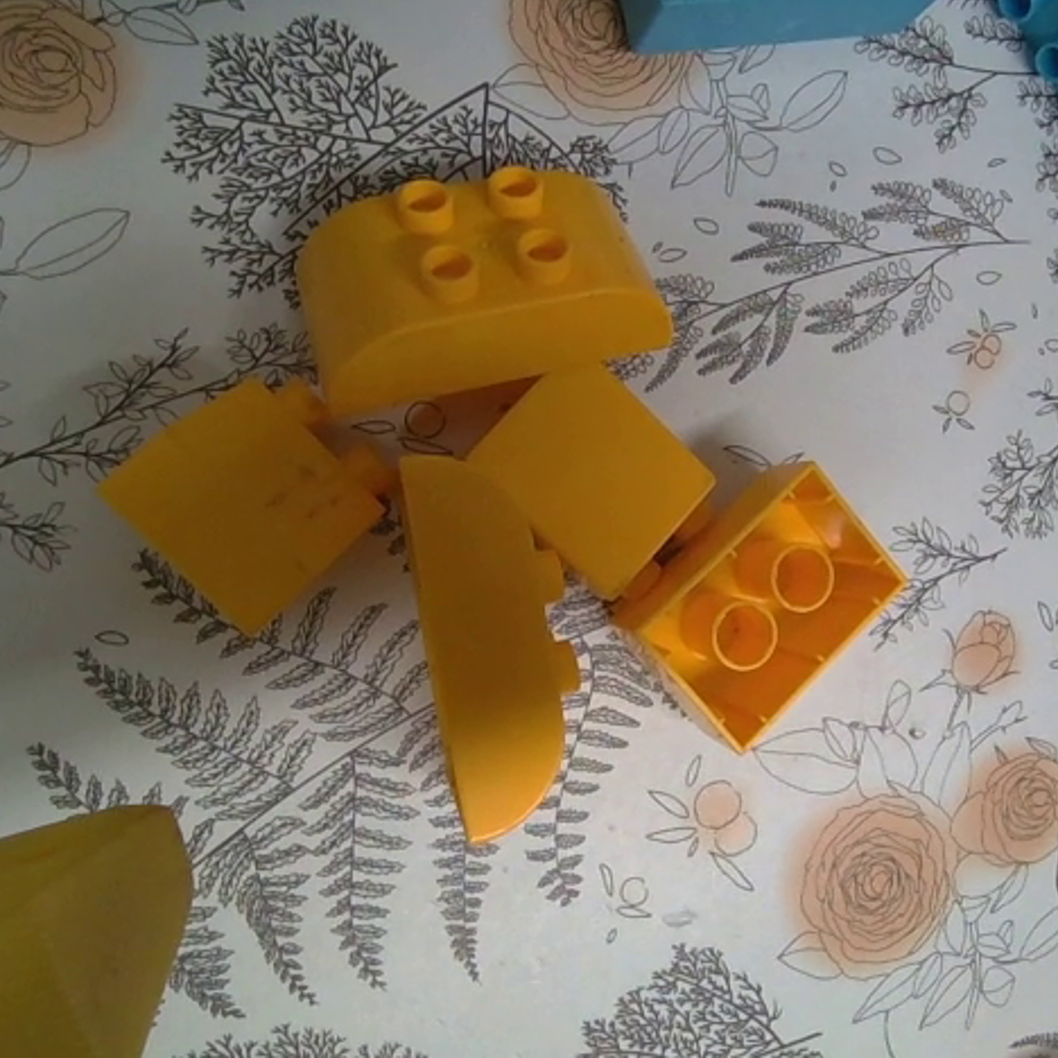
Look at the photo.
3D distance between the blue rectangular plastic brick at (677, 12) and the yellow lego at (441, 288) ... 7 centimetres
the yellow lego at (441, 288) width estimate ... 4 centimetres
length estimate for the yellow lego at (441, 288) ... 6 centimetres
